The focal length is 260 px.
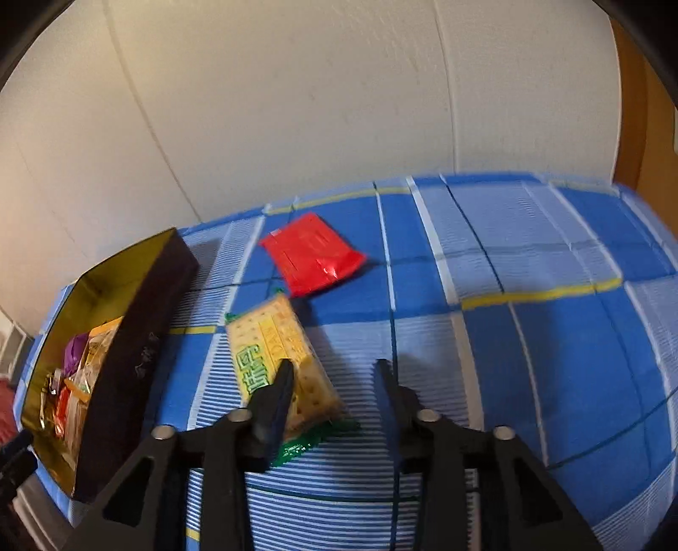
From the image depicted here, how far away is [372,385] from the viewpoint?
13.7 centimetres

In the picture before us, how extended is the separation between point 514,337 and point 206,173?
1.319ft

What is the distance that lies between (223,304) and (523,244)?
26.1 centimetres

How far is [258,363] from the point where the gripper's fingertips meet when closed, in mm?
46

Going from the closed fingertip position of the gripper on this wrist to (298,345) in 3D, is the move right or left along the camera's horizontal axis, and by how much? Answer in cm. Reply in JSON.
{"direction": "left", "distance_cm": 2.1}

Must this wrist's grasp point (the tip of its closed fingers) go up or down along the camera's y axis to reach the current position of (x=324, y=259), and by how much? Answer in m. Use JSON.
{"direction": "up", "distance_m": 0.063}

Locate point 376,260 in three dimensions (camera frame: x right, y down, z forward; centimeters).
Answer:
(3.3, -2.7, 20.1)

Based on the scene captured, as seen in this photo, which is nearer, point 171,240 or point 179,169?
point 171,240

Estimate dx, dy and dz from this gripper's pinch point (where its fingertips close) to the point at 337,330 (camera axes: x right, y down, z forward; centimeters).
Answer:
(0.1, -1.4, 3.8)

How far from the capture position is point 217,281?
0.235m

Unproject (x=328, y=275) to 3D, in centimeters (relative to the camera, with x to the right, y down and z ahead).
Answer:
(-0.4, -1.4, 18.3)

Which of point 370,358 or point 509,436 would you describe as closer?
point 509,436

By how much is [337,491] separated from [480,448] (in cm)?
7.7

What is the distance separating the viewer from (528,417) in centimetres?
9.8

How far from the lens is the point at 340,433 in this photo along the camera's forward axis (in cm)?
12.3

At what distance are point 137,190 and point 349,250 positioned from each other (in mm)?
392

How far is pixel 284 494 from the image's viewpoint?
0.345ft

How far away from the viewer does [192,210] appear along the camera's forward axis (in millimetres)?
362

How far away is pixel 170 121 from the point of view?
0.246 m

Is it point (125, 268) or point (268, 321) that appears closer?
point (268, 321)

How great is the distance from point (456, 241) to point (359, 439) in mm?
162

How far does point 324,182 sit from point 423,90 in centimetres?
18.2

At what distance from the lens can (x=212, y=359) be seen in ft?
0.576

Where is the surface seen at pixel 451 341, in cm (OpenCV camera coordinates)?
(6.9, 2.7, 14.1)

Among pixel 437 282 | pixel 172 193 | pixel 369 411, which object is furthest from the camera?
pixel 172 193

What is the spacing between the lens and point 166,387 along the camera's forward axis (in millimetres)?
167

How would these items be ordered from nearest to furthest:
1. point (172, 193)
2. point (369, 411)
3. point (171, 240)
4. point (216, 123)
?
1. point (369, 411)
2. point (171, 240)
3. point (216, 123)
4. point (172, 193)
